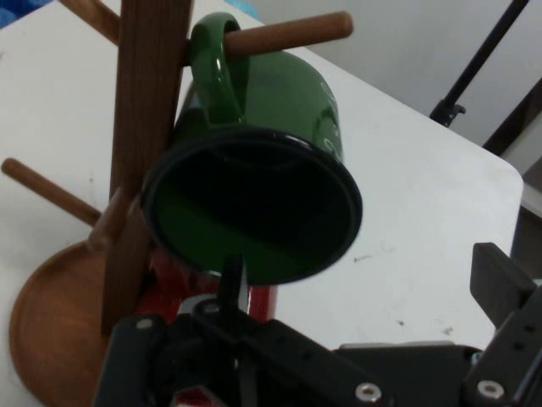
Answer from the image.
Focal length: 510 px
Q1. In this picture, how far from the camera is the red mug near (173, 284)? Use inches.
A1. Approximately 11.1 in.

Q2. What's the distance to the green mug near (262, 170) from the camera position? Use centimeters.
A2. Approximately 26.1 cm.

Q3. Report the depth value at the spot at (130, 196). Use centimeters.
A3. Approximately 22.1 cm.

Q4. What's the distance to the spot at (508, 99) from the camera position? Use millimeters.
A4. Approximately 1060 mm.

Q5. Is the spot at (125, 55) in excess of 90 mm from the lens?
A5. Yes.

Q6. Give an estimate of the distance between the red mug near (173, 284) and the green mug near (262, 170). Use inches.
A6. Approximately 3.2 in.

